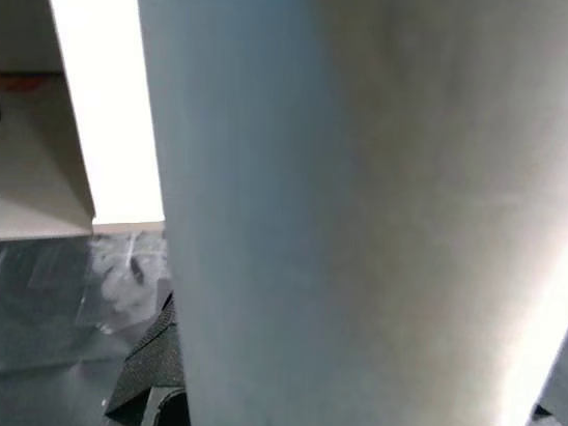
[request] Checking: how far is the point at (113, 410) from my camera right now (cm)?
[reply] 6.3 centimetres
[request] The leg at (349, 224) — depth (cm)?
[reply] 4.5 centimetres
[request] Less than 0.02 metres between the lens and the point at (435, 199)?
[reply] no
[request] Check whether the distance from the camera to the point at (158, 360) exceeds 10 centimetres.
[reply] no
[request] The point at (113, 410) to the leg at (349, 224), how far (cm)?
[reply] 4.8 centimetres
